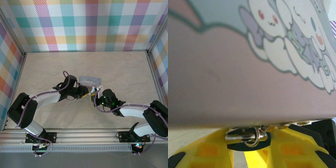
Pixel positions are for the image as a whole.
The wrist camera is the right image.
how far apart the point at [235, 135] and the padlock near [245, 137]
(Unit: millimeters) Close to 6 millimeters.
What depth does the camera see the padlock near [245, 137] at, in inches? I'd say 2.8 inches.
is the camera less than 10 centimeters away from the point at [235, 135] yes
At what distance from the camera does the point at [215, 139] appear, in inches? It's 2.9 inches away.
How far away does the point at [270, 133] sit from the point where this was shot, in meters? I'd say 0.079 meters.
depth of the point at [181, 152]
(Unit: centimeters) About 6.1 centimeters from the camera.
